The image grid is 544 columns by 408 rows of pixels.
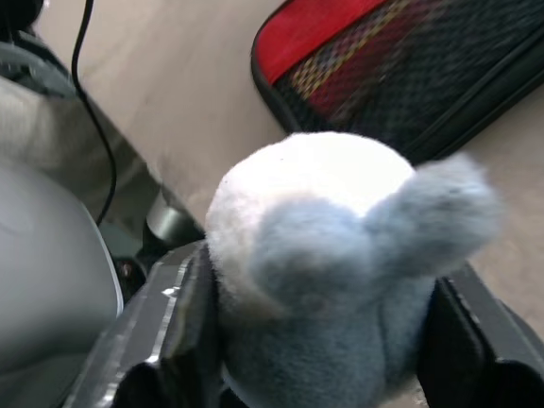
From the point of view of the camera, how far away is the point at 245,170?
0.082 m

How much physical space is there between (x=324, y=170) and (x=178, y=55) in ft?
0.735

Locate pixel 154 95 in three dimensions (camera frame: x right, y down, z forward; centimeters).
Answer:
(-8.4, -7.7, 26.4)

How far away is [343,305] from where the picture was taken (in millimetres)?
64

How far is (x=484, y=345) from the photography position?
62 mm

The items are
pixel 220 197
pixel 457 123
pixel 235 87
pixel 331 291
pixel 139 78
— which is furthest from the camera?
pixel 139 78

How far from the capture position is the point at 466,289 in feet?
0.229

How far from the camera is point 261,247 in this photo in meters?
0.066

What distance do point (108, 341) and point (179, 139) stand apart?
7.45 inches

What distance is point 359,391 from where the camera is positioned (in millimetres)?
70

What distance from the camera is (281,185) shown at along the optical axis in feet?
0.239

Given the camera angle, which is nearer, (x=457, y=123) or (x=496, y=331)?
(x=496, y=331)

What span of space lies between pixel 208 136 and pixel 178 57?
0.255 feet

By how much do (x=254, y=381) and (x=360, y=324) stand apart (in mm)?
24

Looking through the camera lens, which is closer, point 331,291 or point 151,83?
point 331,291

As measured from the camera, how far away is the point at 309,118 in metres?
0.169

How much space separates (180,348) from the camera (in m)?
0.059

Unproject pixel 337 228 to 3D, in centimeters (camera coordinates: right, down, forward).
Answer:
(1.1, 0.4, 6.2)

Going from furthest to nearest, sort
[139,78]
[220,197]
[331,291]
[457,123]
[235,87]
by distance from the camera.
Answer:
1. [139,78]
2. [235,87]
3. [457,123]
4. [220,197]
5. [331,291]

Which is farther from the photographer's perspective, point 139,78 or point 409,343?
point 139,78

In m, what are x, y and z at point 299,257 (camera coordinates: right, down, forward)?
(0.005, 0.009, 0.061)

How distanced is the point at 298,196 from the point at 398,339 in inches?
1.33

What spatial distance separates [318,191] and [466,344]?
1.44 inches
